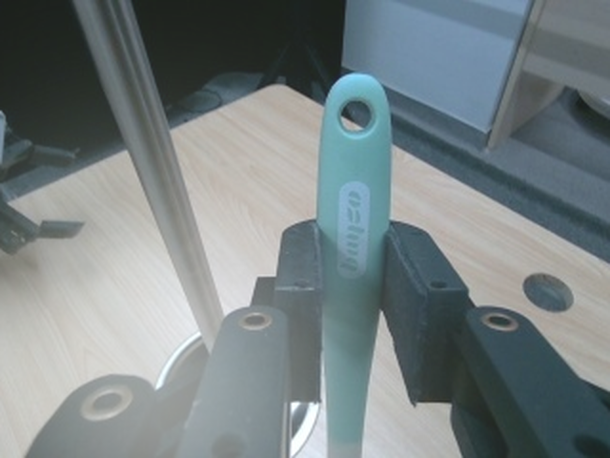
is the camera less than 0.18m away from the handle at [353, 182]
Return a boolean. true
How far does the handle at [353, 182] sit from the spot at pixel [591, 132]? Straight line: 1.94m.
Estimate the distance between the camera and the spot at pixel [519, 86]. Maybe 1.40m.
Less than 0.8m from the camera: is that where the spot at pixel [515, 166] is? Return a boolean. false
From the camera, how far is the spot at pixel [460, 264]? 0.46m from the camera.
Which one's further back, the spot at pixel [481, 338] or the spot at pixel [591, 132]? The farther one is the spot at pixel [591, 132].
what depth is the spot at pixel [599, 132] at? Somewhere near 1.61m.
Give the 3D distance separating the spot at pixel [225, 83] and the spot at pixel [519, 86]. The distance is about 1.20m.
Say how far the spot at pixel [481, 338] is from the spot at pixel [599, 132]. That's roughly 1.97m.
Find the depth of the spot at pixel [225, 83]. I'd estimate 1.86m.
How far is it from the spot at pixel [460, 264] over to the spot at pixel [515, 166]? The distance is about 1.21m.
